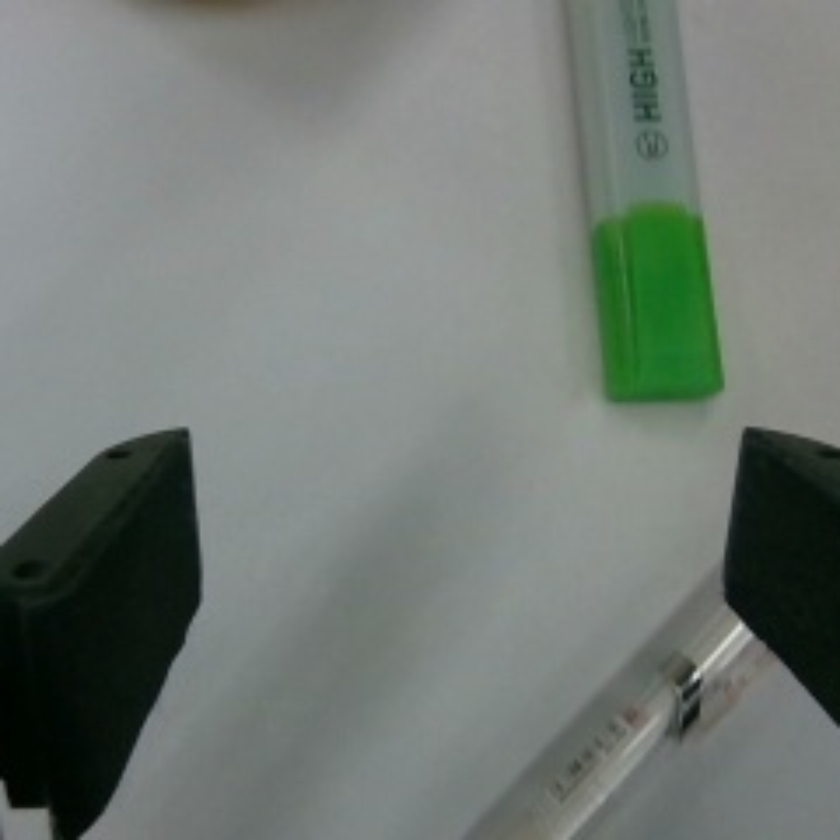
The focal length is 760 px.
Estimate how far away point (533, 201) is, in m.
0.182
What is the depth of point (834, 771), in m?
0.152
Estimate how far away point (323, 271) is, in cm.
17.7
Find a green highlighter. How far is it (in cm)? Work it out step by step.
Location: (652, 278)
Edge pixels: (590, 203), (695, 193)
Apparent size = √((695 - 590)² + (203 - 193)²) = 105 px
Real size ≈ 2.3 cm
Distance = focal length × real size / apparent size = 760 × 2.3 / 105 = 16.6 cm
